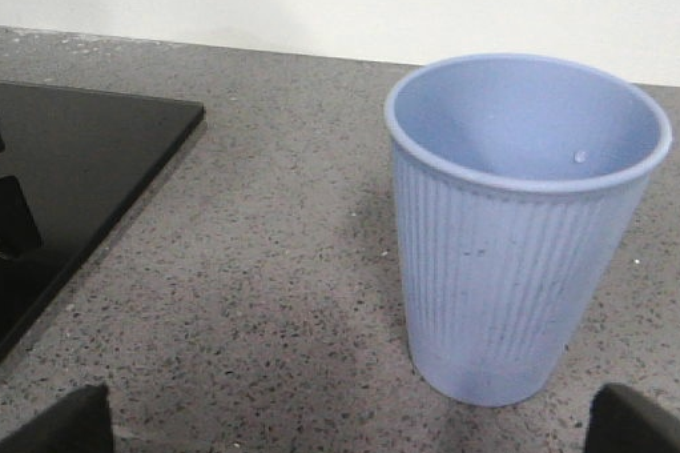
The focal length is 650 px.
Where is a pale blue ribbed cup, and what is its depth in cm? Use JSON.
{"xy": [524, 155], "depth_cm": 23.6}
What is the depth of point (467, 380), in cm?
23.2
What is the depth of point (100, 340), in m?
0.269
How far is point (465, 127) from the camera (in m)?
0.229
